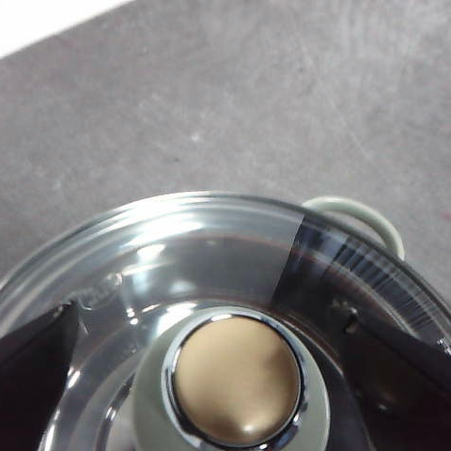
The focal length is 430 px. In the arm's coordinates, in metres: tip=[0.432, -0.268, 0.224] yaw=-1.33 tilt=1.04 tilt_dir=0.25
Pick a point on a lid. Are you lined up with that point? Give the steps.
Lid: at (158, 260)
Spot straight below the gripper: (204, 332)
Gap right in the image ≈ -0.027 m
Gap up in the image ≈ 0.076 m
Image right, in the arm's axes = (cos(yaw), sin(yaw)) = (cos(-1.33), sin(-1.33)) = (0.238, -0.971)
Image up, in the arm's axes = (-sin(yaw), cos(yaw)) = (0.971, 0.238)
Move = gap right * image right + gap up * image up = -0.027 * (0.238, -0.971) + 0.076 * (0.971, 0.238) = (0.067, 0.044) m
Goal = tip + move = (0.432, -0.268) + (0.067, 0.044) = (0.499, -0.224) m
Length of the move = sqrt(0.067^2 + 0.044^2) = 0.080 m
Lined up (within 0.02 m)? 0.080 >= 0.02, so no
